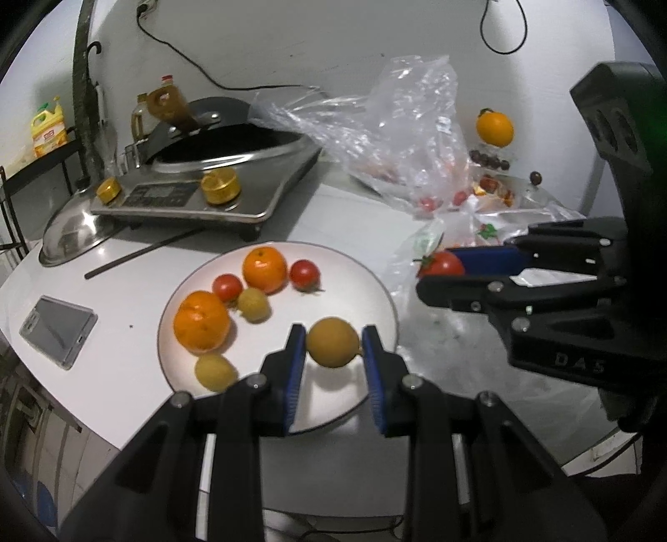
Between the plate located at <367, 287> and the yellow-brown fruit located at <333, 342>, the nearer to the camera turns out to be the yellow-brown fruit.
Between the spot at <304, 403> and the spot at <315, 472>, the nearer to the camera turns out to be the spot at <315, 472>.
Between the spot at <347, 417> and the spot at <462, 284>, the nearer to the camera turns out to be the spot at <462, 284>.
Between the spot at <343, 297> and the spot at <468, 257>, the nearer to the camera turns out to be the spot at <468, 257>.
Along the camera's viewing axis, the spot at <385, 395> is 74 mm out.
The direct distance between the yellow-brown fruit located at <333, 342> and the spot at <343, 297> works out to 112 mm.
